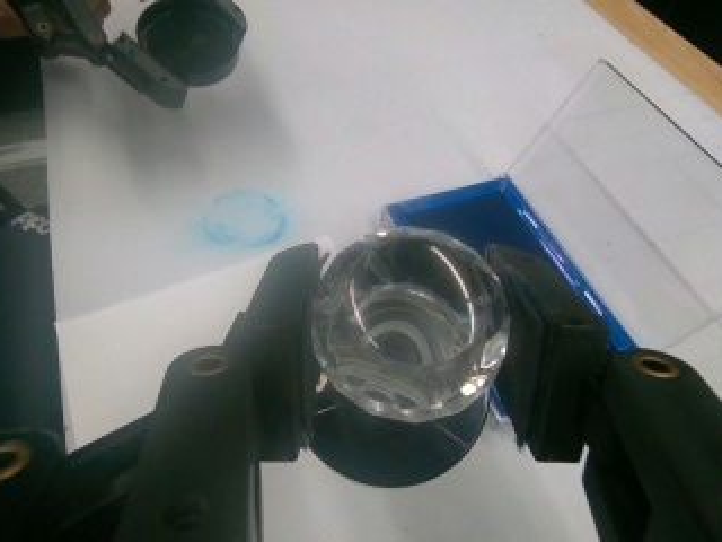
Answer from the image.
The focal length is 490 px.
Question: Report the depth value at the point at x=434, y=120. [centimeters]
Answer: It's roughly 36.0 centimeters from the lens.

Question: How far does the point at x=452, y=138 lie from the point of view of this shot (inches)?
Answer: 13.8 inches.

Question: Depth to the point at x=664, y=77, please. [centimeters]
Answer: The camera is 42.4 centimeters from the point at x=664, y=77.

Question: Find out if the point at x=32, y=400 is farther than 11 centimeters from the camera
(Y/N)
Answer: Y

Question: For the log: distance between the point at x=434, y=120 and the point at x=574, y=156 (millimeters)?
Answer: approx 113 millimeters

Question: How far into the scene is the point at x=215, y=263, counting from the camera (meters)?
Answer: Approximately 0.272 meters.

